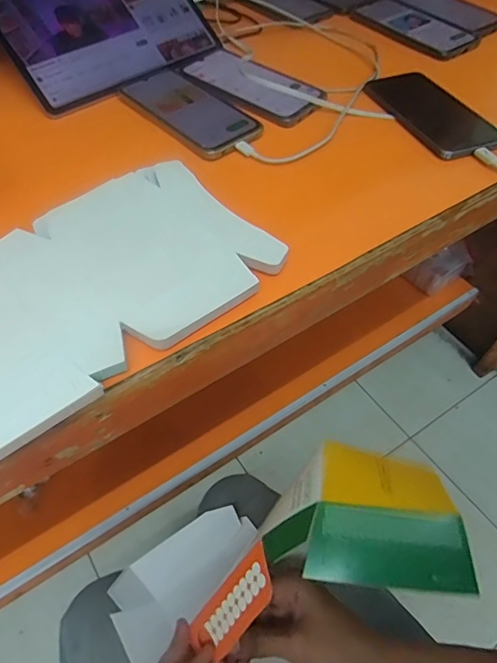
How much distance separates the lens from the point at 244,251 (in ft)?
1.223

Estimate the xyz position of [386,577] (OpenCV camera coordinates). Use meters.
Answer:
(0.086, 0.155, 0.305)

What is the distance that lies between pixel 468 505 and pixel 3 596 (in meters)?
0.954

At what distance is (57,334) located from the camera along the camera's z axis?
0.320 meters

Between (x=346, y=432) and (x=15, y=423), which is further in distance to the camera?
(x=346, y=432)

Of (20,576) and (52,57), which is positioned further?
(20,576)

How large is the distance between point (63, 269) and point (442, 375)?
1.128 metres

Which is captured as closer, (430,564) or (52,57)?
(430,564)

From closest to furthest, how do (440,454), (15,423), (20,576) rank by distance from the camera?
(15,423)
(20,576)
(440,454)

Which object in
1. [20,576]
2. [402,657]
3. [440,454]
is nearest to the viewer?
[402,657]

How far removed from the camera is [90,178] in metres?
0.473

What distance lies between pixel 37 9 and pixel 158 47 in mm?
139

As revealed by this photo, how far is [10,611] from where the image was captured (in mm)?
960

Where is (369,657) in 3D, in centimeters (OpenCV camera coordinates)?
(8.5, 23.0, 34.3)

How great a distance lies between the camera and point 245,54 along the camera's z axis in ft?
1.898

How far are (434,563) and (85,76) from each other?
57.2 centimetres

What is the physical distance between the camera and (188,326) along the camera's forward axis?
33.3 centimetres

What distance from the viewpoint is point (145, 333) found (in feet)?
1.066

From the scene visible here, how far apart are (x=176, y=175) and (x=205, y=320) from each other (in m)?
0.163

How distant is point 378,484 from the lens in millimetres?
346

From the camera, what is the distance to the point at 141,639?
0.484 metres

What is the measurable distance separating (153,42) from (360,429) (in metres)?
0.939

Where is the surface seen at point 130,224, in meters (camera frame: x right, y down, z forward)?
(-0.099, -0.090, 0.382)
